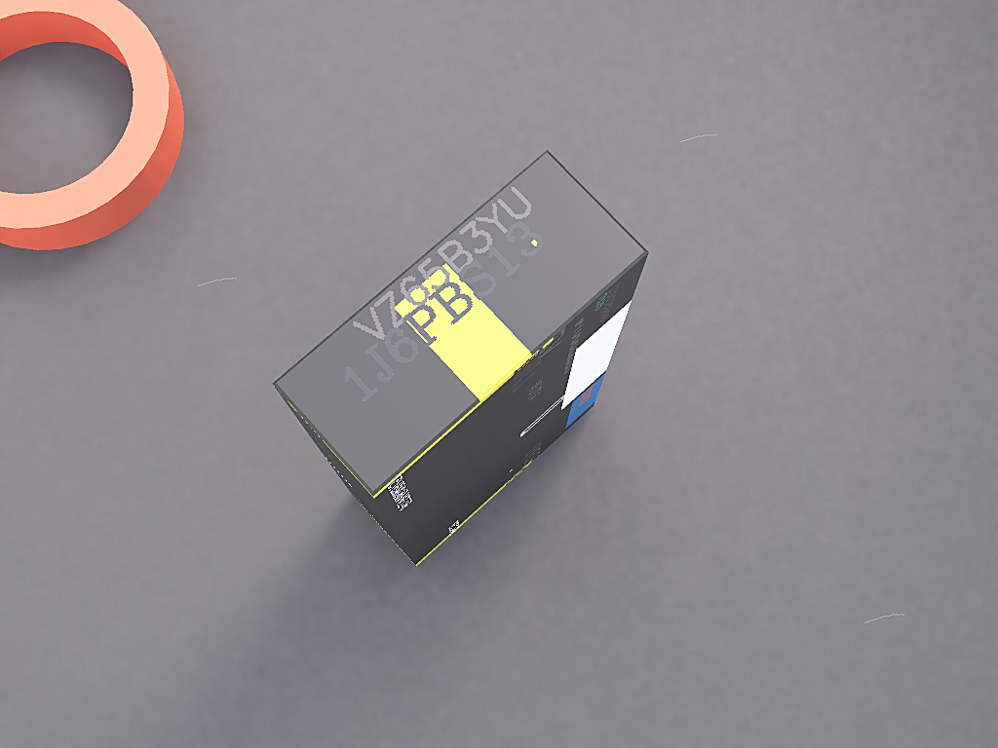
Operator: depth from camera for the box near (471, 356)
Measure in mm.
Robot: 302
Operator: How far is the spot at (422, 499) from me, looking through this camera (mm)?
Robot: 352
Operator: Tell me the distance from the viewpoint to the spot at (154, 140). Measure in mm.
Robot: 479
